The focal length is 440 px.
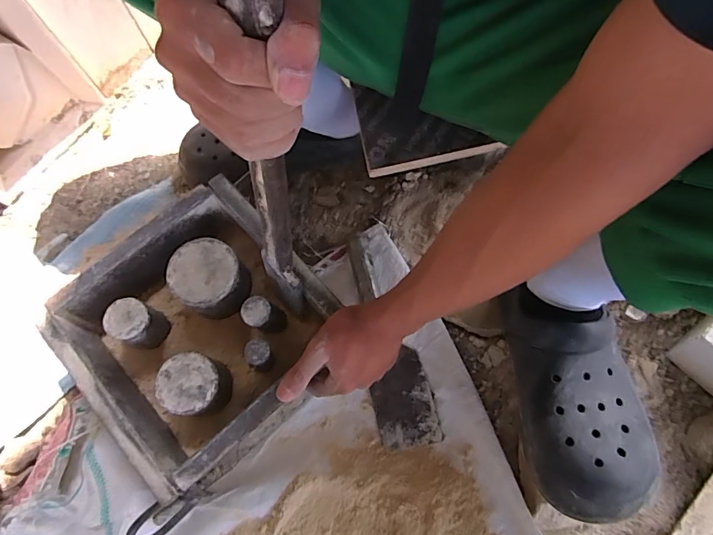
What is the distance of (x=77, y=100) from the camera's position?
2.092ft

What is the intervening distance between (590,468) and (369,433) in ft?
0.80

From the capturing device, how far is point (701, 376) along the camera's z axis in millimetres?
499

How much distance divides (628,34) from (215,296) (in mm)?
400

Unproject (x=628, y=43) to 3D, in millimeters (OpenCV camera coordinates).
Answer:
(107, -88, 171)

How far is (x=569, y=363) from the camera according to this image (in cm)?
40.0

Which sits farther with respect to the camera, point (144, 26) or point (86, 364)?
point (144, 26)

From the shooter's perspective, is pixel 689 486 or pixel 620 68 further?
pixel 689 486

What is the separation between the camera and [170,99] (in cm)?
69.6

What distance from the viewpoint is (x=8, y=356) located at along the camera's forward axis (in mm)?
549

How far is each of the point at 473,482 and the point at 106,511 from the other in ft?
1.31

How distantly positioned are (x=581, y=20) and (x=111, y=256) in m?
0.46

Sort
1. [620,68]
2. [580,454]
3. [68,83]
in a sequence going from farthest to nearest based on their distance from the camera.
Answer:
[68,83] > [580,454] > [620,68]

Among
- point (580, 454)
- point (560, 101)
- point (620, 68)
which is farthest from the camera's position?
point (580, 454)

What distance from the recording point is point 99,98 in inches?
25.79

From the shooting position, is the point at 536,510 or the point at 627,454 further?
the point at 536,510

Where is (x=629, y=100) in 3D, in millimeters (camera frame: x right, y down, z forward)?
(108, -66, 173)

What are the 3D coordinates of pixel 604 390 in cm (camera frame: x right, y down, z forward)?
(22.4, 11.1, 39.8)

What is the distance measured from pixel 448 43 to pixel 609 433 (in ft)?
1.15

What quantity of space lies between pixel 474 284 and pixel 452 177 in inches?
15.46

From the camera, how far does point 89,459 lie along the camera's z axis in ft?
1.70

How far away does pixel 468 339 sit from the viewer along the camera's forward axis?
1.783ft

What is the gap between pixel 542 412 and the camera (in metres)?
0.39
